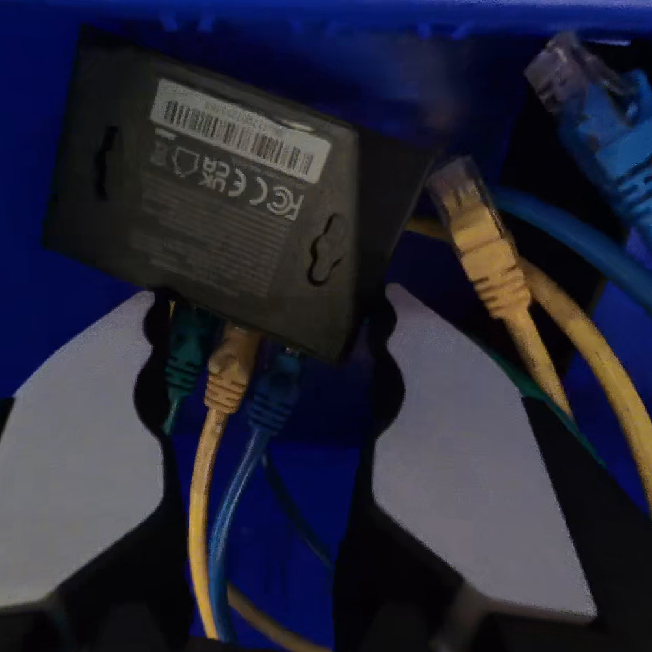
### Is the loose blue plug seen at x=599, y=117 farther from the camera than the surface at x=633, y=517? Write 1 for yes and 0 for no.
1

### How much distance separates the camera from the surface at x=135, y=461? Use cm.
The camera is 7.5 centimeters from the surface at x=135, y=461.

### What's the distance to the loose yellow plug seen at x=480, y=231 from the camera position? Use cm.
Estimated at 12.6 centimeters.

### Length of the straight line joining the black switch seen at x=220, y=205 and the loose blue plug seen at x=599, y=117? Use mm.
Approximately 78 millimeters.

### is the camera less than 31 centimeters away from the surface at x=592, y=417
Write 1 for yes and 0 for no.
1

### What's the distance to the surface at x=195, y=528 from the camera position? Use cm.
The camera is 16.1 centimeters from the surface at x=195, y=528.

